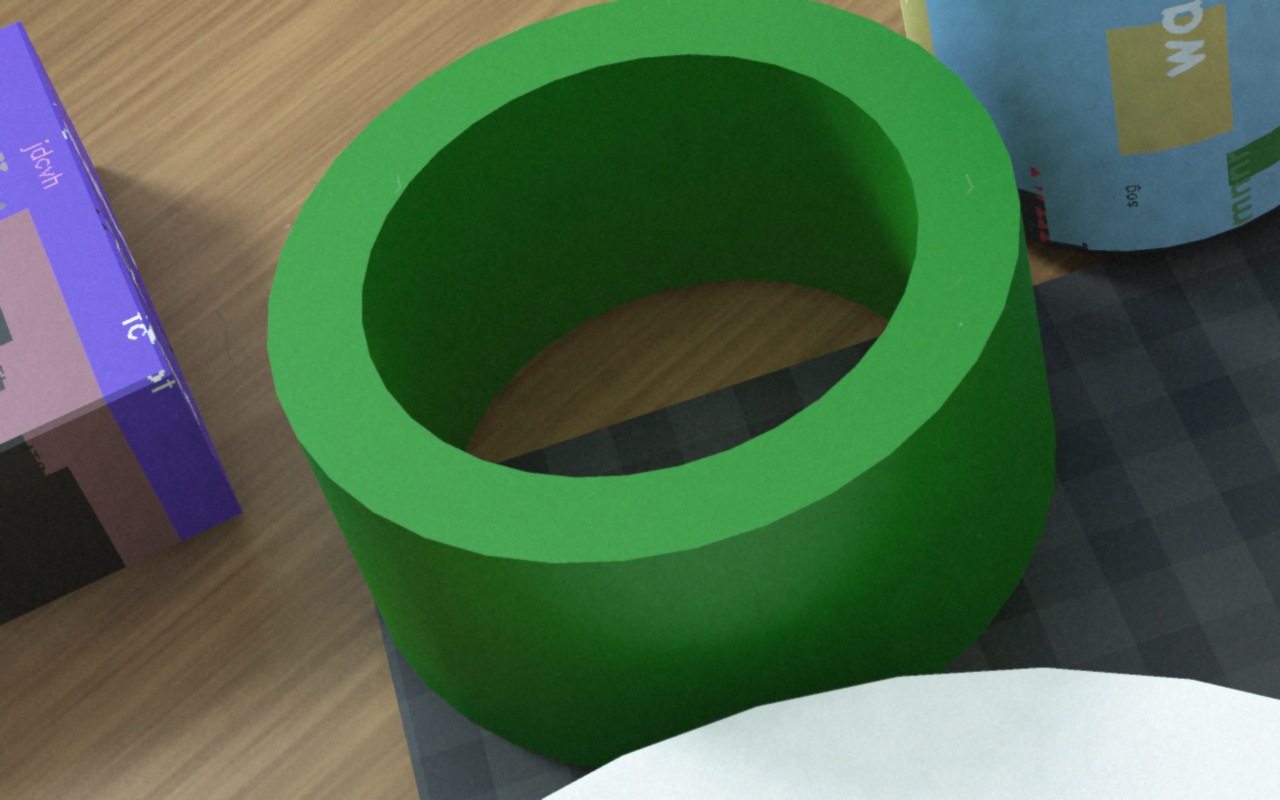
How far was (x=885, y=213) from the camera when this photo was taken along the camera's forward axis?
400mm

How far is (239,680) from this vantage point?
0.408 m

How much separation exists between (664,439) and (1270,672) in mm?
97

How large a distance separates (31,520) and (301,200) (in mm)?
84

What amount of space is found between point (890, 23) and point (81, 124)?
143 millimetres

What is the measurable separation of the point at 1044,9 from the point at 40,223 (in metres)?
0.155

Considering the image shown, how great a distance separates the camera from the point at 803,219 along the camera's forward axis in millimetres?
419

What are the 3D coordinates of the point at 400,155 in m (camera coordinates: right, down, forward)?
(-0.034, -0.035, 0.399)

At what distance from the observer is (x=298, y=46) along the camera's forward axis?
49.6 centimetres

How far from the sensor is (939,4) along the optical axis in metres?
0.397

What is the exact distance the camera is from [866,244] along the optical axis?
41.3cm

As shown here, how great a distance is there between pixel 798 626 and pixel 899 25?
0.144 metres

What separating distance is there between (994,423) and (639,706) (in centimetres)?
5.9

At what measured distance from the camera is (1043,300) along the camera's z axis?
42.0 cm

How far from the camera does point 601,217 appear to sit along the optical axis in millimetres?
424

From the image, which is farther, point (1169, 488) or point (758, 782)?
point (1169, 488)

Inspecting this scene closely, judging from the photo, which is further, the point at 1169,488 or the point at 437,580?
the point at 1169,488

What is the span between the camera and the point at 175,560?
0.426 metres

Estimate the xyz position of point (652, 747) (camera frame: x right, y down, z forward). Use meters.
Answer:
(0.002, 0.044, 0.355)

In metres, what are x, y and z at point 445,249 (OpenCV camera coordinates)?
(-0.028, -0.022, 0.407)

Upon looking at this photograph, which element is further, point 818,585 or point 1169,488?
point 1169,488
